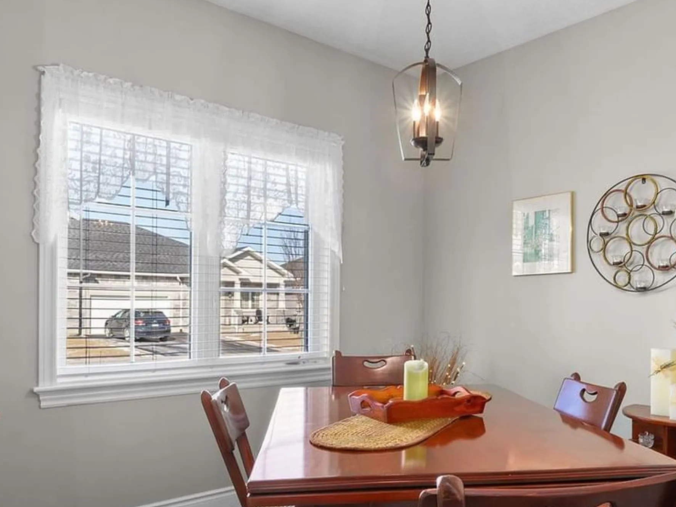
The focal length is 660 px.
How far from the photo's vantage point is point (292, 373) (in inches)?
154

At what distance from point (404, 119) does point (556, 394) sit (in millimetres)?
2044

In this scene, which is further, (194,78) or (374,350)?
(374,350)

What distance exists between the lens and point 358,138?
4.31 metres

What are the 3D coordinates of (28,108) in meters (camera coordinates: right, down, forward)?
(-1.34, -0.63, 3.11)

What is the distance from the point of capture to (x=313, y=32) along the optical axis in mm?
4053

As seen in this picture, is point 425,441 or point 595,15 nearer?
point 425,441

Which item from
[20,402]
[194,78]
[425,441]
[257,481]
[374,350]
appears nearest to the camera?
[257,481]

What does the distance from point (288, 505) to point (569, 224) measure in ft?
9.44

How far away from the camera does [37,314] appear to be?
10.1ft

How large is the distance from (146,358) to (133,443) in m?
0.42

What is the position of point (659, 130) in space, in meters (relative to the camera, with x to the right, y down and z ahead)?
(1.67, -0.63, 3.29)

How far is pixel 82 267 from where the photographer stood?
3257 millimetres

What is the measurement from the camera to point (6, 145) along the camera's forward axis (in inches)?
120

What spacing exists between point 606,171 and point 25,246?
9.54 feet

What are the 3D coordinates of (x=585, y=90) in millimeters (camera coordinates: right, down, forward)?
(1414, -919, 3680)

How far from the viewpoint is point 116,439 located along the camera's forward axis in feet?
10.7

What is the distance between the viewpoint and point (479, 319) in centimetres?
417

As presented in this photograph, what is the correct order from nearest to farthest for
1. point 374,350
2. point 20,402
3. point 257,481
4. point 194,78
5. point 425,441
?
point 257,481 < point 425,441 < point 20,402 < point 194,78 < point 374,350

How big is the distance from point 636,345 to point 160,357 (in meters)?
2.48

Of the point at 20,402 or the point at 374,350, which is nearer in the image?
the point at 20,402

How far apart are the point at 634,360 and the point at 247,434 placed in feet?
6.93

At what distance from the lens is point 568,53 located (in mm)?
3792
